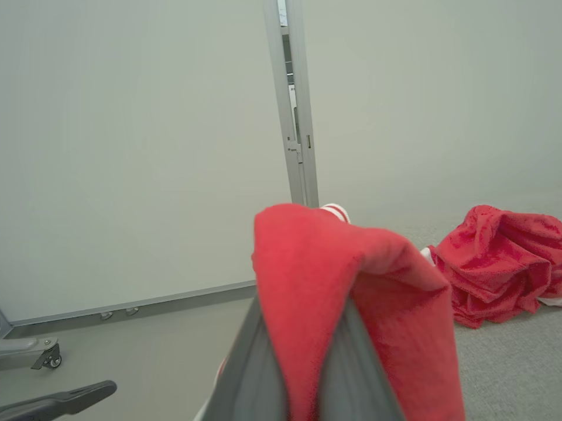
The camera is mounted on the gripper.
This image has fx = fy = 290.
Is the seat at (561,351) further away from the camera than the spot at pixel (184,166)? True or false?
False.

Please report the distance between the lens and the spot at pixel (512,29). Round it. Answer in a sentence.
The depth at the spot at pixel (512,29) is 70 cm.

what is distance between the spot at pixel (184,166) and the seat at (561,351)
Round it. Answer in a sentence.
As the crow flies, the spot at pixel (184,166) to the seat at (561,351) is 77 cm.

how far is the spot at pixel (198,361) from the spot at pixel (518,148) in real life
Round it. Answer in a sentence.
Measured point to point, the spot at pixel (518,148) and the spot at pixel (198,361) are 110 cm apart.

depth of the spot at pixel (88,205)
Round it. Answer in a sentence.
The camera is separated from the spot at pixel (88,205) by 78 cm.

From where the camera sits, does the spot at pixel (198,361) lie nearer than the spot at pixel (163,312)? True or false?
True.

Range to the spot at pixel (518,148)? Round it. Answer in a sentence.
From the lens, the spot at pixel (518,148) is about 82 cm away.

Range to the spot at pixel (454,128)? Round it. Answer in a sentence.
The depth of the spot at pixel (454,128) is 78 cm.

